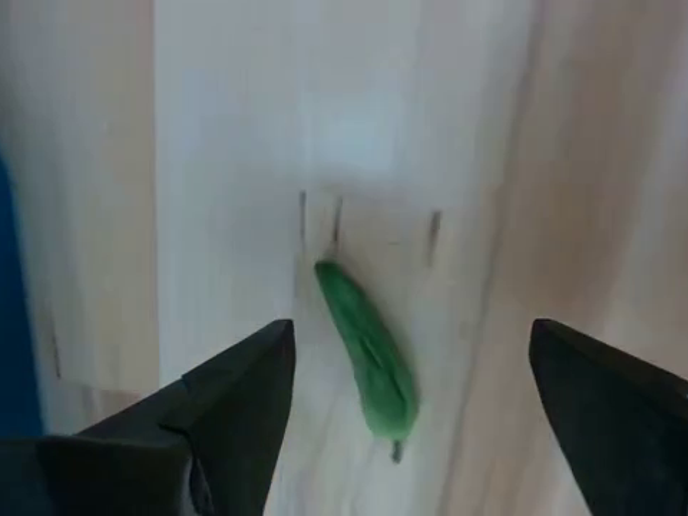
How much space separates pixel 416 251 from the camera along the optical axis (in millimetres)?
126

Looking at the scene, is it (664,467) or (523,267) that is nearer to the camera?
(664,467)

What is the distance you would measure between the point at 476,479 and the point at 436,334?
0.051 meters

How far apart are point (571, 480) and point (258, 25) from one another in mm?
156

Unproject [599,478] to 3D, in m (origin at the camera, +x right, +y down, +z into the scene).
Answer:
(0.045, 0.038, 0.077)

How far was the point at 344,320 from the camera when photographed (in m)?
0.132

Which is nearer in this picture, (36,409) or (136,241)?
(136,241)

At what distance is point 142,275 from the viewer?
5.78 inches

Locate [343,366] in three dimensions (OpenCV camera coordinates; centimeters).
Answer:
(0.0, 3.3, 14.0)

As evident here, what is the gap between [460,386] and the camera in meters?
0.134

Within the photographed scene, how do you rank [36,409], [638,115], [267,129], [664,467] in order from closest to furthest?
[664,467] → [638,115] → [267,129] → [36,409]

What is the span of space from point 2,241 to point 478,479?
16.4 cm

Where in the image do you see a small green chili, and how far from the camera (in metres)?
(369,351), 0.131 metres

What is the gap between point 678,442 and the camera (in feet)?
0.193

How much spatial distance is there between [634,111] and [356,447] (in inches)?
4.83

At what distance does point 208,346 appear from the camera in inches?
5.85

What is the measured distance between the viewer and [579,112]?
108 millimetres

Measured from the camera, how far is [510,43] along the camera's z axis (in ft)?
0.352
